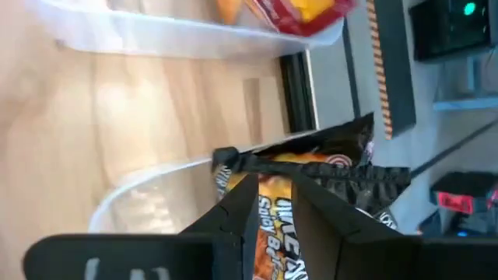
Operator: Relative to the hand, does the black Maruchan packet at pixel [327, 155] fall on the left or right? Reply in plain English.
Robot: Right for the black Maruchan packet at pixel [327, 155].
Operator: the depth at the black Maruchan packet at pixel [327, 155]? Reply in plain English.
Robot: Depth: 17.8 cm.
